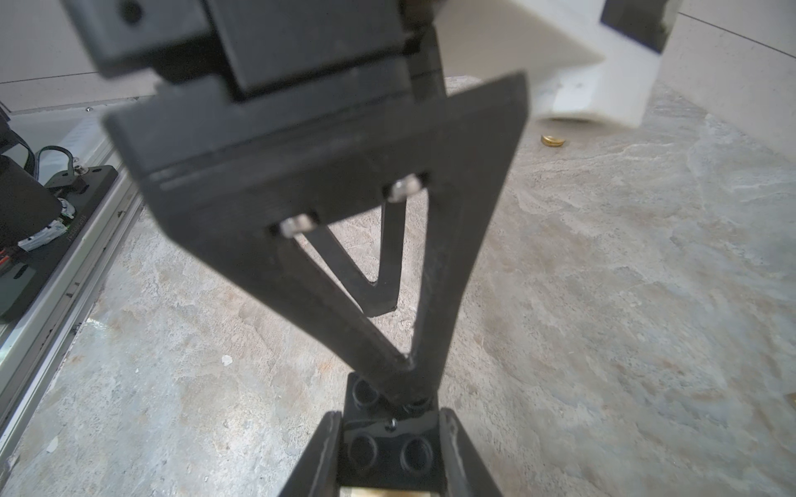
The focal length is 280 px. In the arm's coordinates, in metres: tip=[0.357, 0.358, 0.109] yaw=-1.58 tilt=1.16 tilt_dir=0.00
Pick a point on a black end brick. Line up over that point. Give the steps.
Black end brick: at (388, 449)
Spot straight below the gripper: (387, 422)
Gap right in the picture ≈ 0.000 m
Gap up in the picture ≈ -0.009 m
Picture right, in the arm's axes = (cos(yaw), sin(yaw)) = (cos(-1.58), sin(-1.58)) = (-0.009, -1.000)
Picture up, in the arm's axes = (-sin(yaw), cos(yaw)) = (1.000, -0.009)
Move = gap right · picture right + gap up · picture up = 0.000 · (-0.009, -1.000) + (-0.009) · (1.000, -0.009) = (-0.009, 0.000) m
Target = tip + move = (0.357, 0.358) + (-0.009, 0.000) = (0.348, 0.358) m
Distance to move = √((-0.009)² + 0.000²) = 0.009 m
Lined up to begin with (within 0.02 m)? 0.009 < 0.02, so yes
